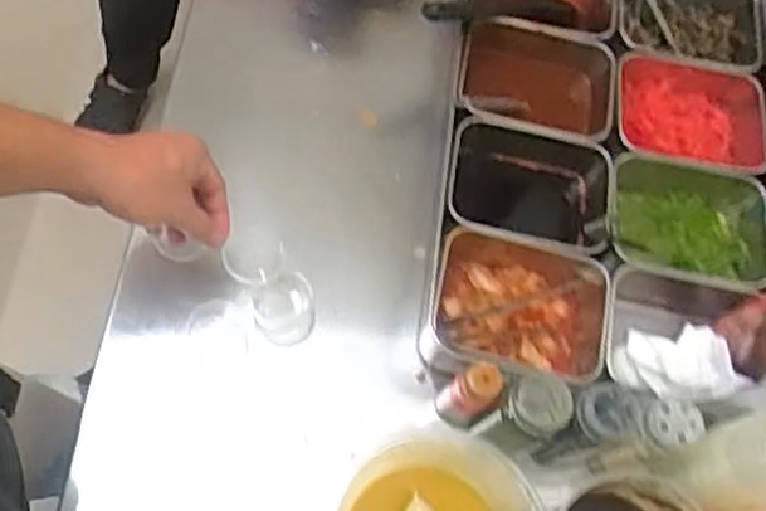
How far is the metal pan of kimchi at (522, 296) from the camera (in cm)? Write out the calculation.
Endpoints: (437, 287), (607, 325)
True size ≈ 13.9 cm
Apparent size = √((607 − 437)² + (325 − 287)²) = 174 px
Focal length ≈ 840 px
Depth = focal length × true size / apparent size = 840 × 13.9 / 174 = 67.1 cm
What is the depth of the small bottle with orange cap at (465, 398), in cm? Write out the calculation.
Endpoints: (440, 419), (501, 370)
True size ≈ 5.8 cm
Apparent size = √((501 − 440)² + (419 − 370)²) = 78 px
Depth = focal length × true size / apparent size = 840 × 5.8 / 78 = 62.5 cm
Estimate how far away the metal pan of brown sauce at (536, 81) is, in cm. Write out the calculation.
Endpoints: (459, 61), (614, 99)
True size ≈ 14.4 cm
Apparent size = √((614 − 459)² + (99 − 61)²) = 160 px
Depth = focal length × true size / apparent size = 840 × 14.4 / 160 = 75.6 cm
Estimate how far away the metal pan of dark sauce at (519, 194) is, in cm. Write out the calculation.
Endpoints: (449, 166), (608, 204)
True size ≈ 13.8 cm
Apparent size = √((608 − 449)² + (204 − 166)²) = 163 px
Depth = focal length × true size / apparent size = 840 × 13.8 / 163 = 71.1 cm
